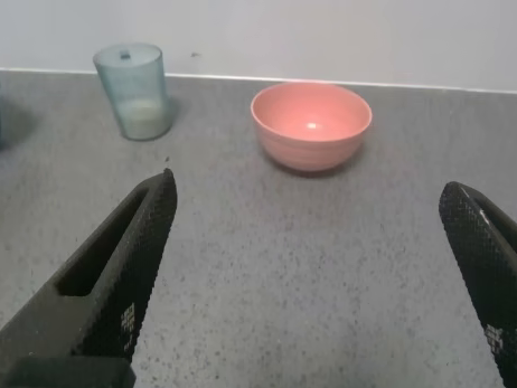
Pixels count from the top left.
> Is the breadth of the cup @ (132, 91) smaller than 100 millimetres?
yes
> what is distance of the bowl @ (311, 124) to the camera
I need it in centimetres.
51.4 centimetres
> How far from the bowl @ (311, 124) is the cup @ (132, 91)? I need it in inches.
9.4 inches
